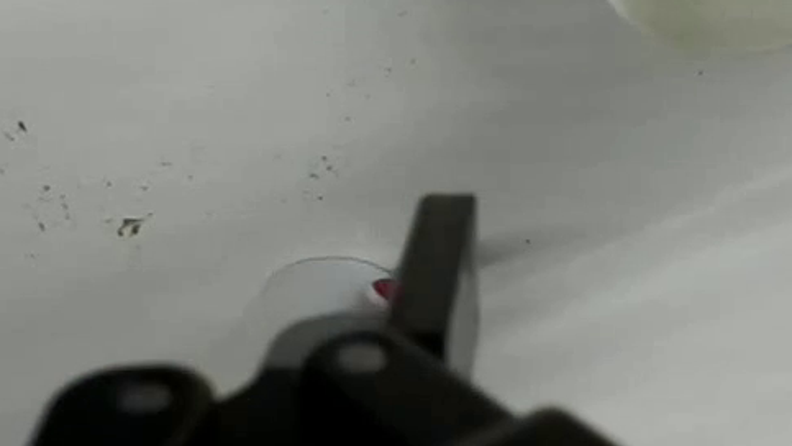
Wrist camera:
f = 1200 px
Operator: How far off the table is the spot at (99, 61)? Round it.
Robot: 0 centimeters
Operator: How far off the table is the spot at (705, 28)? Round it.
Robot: 11 centimeters
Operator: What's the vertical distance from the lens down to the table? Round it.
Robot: 36 centimeters
